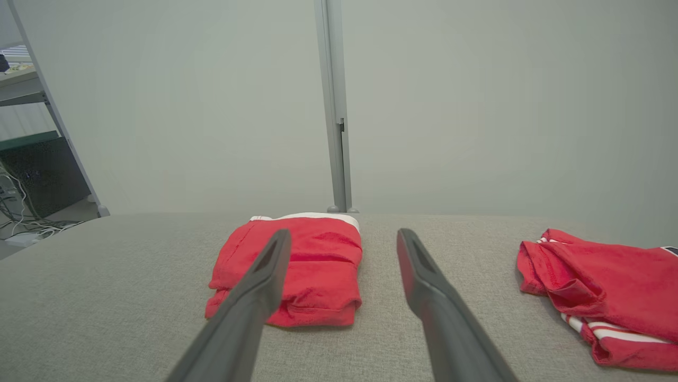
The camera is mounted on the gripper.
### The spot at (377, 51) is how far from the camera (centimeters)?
62.9

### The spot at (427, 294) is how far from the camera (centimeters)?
7.8

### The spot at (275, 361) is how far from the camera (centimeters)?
21.8

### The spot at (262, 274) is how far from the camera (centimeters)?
8.0

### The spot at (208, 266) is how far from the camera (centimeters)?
34.8

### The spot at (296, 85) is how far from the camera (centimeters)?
71.2

